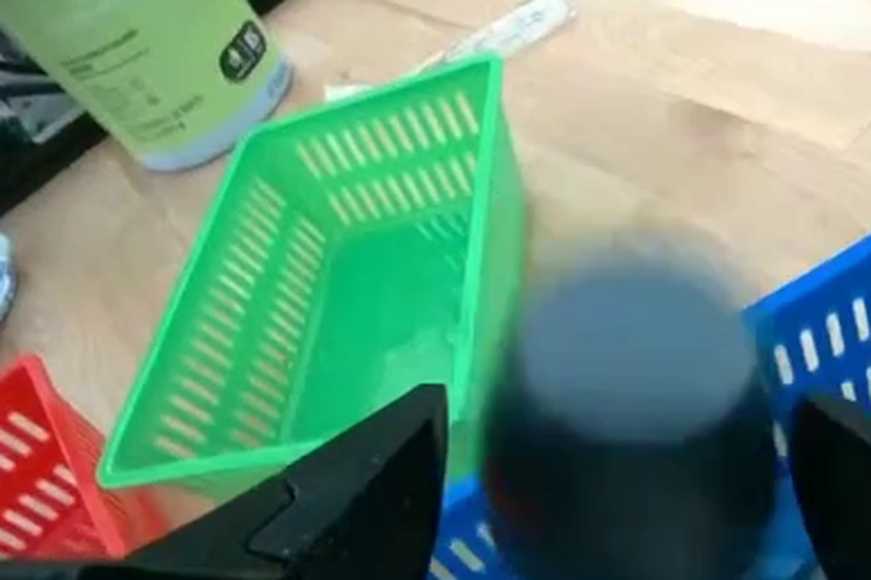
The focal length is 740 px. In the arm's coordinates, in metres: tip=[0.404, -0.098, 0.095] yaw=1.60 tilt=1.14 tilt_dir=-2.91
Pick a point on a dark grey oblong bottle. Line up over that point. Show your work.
Dark grey oblong bottle: pixel (632, 477)
Spot straight below the gripper: (611, 417)
Gap right in the image ≈ 0.003 m
Gap up in the image ≈ -0.010 m
Image right, in the arm's axes = (cos(yaw), sin(yaw)) = (cos(1.60), sin(1.60)) = (-0.029, 1.000)
Image up, in the arm's axes = (-sin(yaw), cos(yaw)) = (-1.000, -0.029)
Move = gap right · image right + gap up · image up = 0.003 · (-0.029, 1.000) + (-0.010) · (-1.000, -0.029) = (0.010, 0.003) m
New position = tip + move = (0.404, -0.098) + (0.010, 0.003) = (0.414, -0.095) m
Length of the move = √(0.010² + 0.003²) = 0.010 m
Lined up before the move (within 0.02 m)? 0.010 < 0.02, so yes
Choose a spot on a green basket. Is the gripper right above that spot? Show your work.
Green basket: pixel (346, 292)
Spot straight below the gripper: (611, 417)
Gap right in the image ≈ -0.135 m
Gap up in the image ≈ 0.144 m
Image right, in the arm's axes = (cos(yaw), sin(yaw)) = (cos(1.60), sin(1.60)) = (-0.029, 1.000)
Image up, in the arm's axes = (-sin(yaw), cos(yaw)) = (-1.000, -0.029)
Move = gap right · image right + gap up · image up = -0.135 · (-0.029, 1.000) + 0.144 · (-1.000, -0.029) = (-0.140, -0.139) m
New position = tip + move = (0.404, -0.098) + (-0.140, -0.139) = (0.264, -0.237) m
Length of the move = √((-0.140)² + (-0.139)²) = 0.197 m
Lined up (within 0.02 m)? 0.197 ≥ 0.02, so no
